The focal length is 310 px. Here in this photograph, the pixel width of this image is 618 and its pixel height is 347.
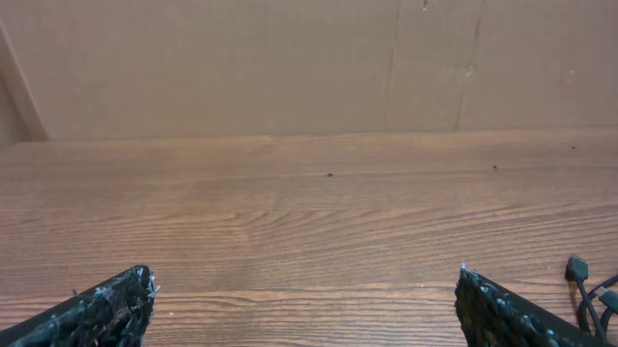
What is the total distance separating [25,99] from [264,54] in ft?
1.503

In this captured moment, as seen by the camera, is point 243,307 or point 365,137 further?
point 365,137

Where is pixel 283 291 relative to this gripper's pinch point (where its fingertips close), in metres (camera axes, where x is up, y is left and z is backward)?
(-0.079, 0.024, -0.204)

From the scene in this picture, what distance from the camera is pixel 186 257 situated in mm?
339

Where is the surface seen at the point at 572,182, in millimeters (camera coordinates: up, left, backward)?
(-13, -383, -453)

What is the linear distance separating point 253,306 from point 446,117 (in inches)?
20.44

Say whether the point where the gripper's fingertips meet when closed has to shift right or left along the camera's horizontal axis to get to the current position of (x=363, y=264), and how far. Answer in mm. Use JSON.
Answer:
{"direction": "right", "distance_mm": 57}

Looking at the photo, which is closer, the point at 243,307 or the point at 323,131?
the point at 243,307

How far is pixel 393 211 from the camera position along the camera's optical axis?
403mm

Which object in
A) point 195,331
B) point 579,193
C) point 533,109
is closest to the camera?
point 195,331

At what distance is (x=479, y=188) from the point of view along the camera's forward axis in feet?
1.461

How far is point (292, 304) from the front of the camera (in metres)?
0.287

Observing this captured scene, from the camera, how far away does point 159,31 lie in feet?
1.747

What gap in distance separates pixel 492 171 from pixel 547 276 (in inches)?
8.38

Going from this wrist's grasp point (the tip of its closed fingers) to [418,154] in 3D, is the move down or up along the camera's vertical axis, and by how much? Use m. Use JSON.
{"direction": "up", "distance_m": 0.067}

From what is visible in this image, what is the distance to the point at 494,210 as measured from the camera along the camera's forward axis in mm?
400

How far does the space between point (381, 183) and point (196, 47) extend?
0.394 metres

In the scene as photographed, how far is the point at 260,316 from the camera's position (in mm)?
276

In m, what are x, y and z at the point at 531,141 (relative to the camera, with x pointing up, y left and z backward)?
(0.061, -0.411, -0.576)

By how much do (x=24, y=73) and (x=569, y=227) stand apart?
879mm

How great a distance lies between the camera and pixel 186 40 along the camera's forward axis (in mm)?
540

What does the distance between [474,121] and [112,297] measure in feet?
2.234

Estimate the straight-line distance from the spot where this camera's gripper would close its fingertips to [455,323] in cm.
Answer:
23.2

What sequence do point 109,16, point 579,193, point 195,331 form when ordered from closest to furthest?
point 195,331, point 579,193, point 109,16

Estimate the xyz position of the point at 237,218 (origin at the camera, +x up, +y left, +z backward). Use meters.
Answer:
(-0.056, 0.092, -0.398)

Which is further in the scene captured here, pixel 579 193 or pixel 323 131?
pixel 323 131

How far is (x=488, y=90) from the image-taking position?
23.45 inches
